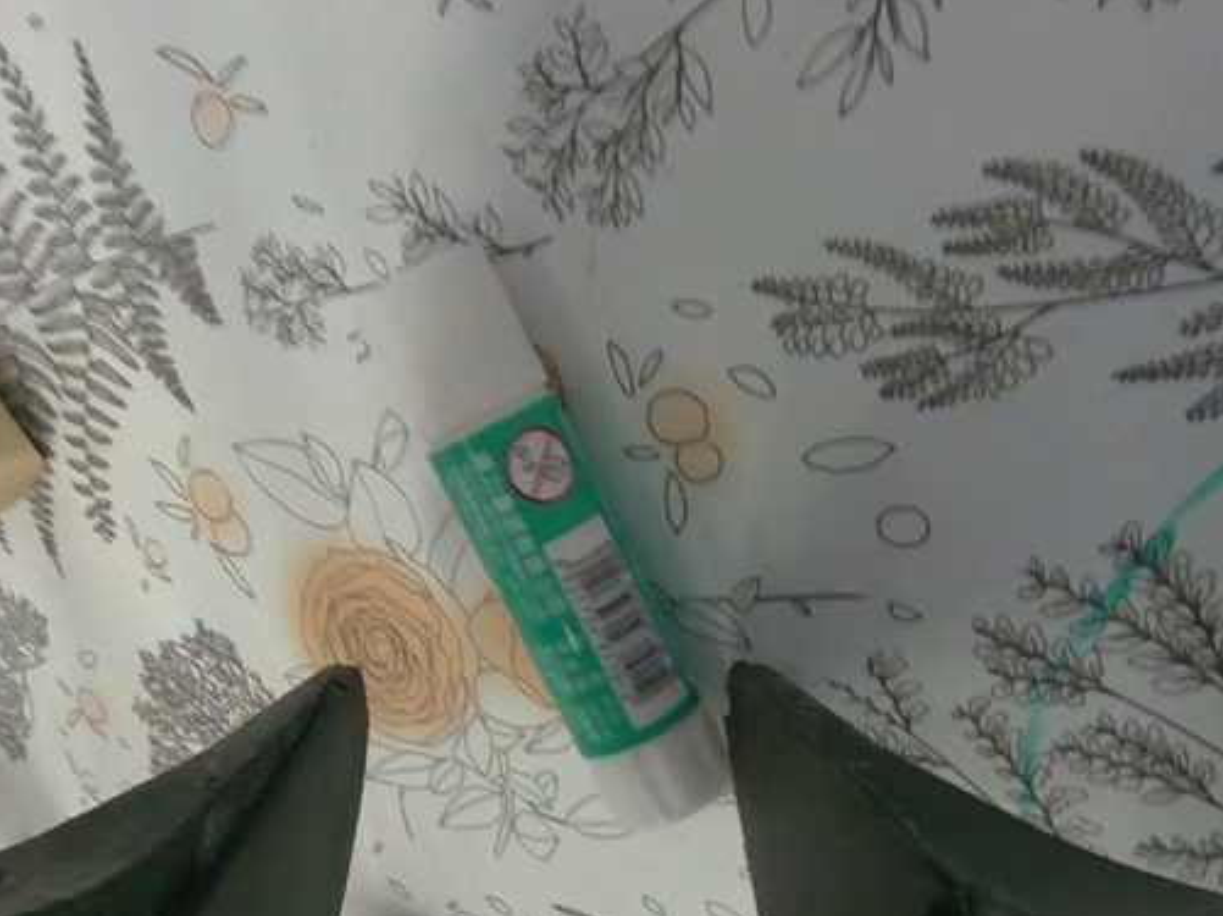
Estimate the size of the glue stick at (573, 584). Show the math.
True size ≈ 8.8 cm
Edges: (410, 268), (690, 811)
Apparent size = √((690 - 410)² + (811 - 268)²) = 611 px
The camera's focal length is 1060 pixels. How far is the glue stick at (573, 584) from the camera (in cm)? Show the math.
Distance from the camera = focal length × true size / apparent size = 1060 × 8.8 / 611 = 15.3 cm
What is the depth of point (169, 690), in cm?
22.6
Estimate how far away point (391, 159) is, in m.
0.148
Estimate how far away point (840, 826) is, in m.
0.092
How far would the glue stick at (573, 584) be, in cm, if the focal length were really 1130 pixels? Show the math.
Distance from the camera = focal length × true size / apparent size = 1130 × 8.8 / 611 = 16.3 cm
